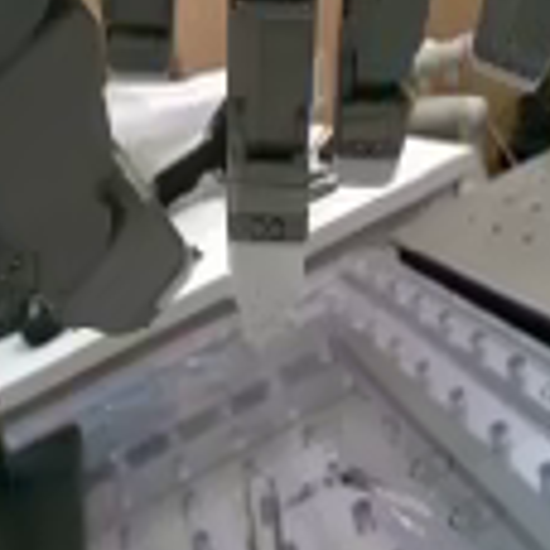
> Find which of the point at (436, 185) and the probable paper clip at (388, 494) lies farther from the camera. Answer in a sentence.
It would be the point at (436, 185).
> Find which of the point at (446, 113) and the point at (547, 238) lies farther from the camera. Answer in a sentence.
It would be the point at (446, 113).
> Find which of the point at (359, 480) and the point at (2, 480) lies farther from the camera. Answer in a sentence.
It would be the point at (2, 480).
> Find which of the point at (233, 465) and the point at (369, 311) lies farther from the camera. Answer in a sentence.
It would be the point at (369, 311).
